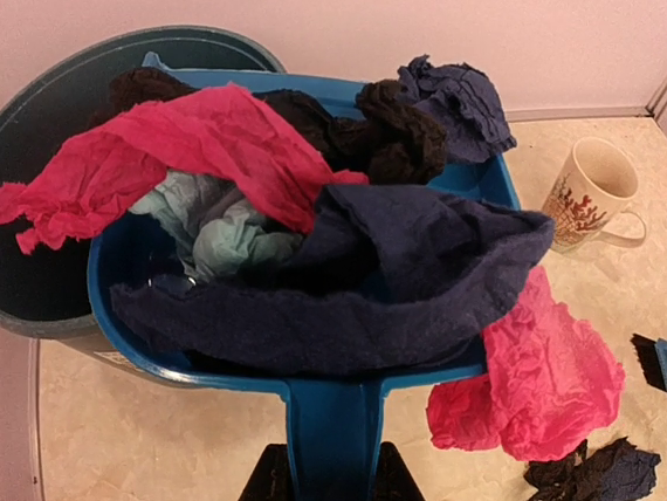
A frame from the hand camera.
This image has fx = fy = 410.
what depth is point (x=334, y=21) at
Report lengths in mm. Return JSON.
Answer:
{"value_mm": 445}
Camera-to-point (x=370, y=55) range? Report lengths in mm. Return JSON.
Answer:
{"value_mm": 501}
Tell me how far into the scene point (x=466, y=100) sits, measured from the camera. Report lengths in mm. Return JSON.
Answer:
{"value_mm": 117}
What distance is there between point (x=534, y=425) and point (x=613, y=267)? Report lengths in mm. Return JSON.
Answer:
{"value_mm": 528}
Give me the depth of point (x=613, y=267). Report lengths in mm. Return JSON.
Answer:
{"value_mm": 481}
